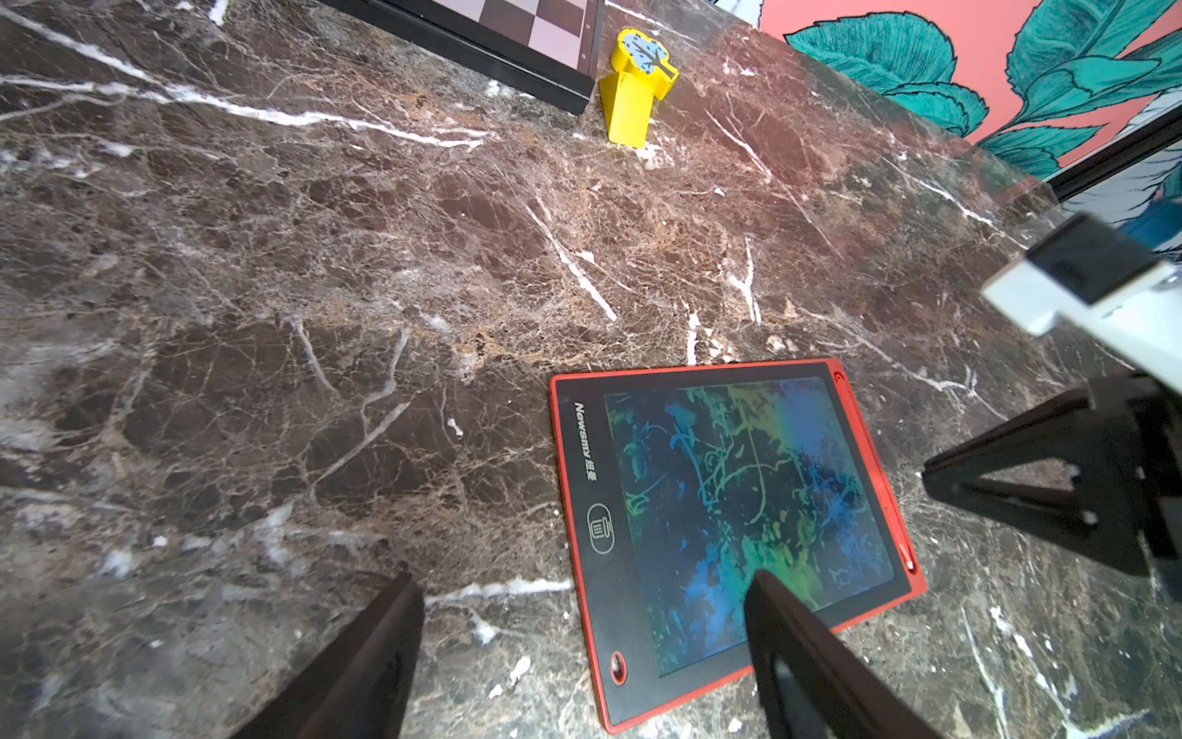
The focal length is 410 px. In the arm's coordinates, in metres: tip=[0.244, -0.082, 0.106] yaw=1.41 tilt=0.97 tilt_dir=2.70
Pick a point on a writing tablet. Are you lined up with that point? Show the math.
Writing tablet: at (720, 468)
Where the gripper would land, going straight down: (498, 583)
Offset right in the image ≈ 0.116 m
Offset up in the image ≈ 0.052 m
Image right, in the arm's axes = (cos(yaw), sin(yaw)) = (cos(1.41), sin(1.41)) = (0.160, 0.987)
Image up, in the arm's axes = (-sin(yaw), cos(yaw)) = (-0.987, 0.160)
Move = offset right · image right + offset up · image up = 0.116 · (0.160, 0.987) + 0.052 · (-0.987, 0.160) = (-0.033, 0.123) m
New position = tip + move = (0.244, -0.082) + (-0.033, 0.123) = (0.211, 0.041) m
Length of the move = √((-0.033)² + 0.123²) = 0.127 m
Lined up (within 0.02 m)? 0.127 ≥ 0.02, so no
